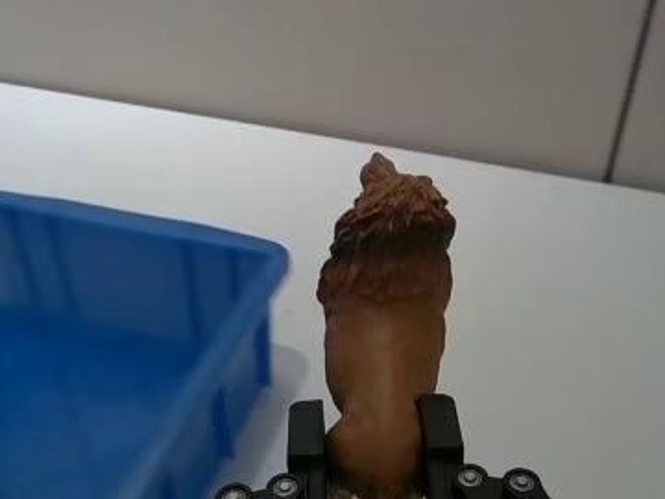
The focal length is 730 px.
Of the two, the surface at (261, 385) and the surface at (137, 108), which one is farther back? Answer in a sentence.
The surface at (137, 108) is more distant.
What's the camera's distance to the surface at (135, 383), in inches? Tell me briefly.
Depth: 14.1 in.
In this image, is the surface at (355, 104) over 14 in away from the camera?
yes
